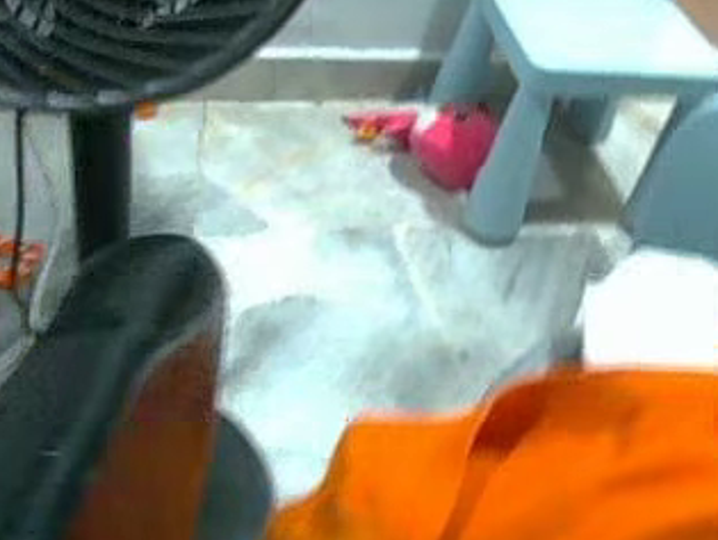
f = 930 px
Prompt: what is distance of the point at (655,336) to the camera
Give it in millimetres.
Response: 363mm

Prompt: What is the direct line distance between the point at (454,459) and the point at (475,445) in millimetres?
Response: 12mm

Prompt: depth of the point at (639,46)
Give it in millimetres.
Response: 1225mm

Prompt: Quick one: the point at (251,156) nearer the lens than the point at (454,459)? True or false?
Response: false

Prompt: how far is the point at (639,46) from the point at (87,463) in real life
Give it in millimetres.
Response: 1266mm

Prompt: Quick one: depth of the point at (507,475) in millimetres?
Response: 283mm

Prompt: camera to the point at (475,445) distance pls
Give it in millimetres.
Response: 300mm

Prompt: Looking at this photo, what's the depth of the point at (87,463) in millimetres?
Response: 66mm

